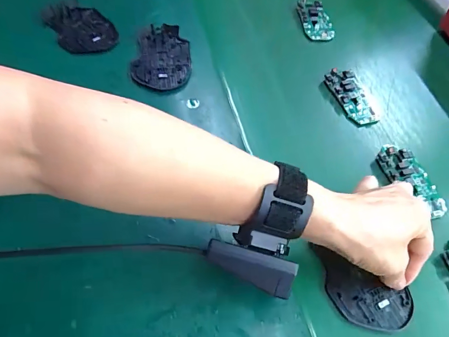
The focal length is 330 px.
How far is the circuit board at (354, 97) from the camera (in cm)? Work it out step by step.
Edge pixels: (333, 68), (371, 125)
Real size ≈ 8.7 cm
Size in pixels = √((371 − 333)² + (125 − 68)²) = 69 px
Depth = focal length × real size / size in pixels = 330 × 8.7 / 69 = 41.6 cm
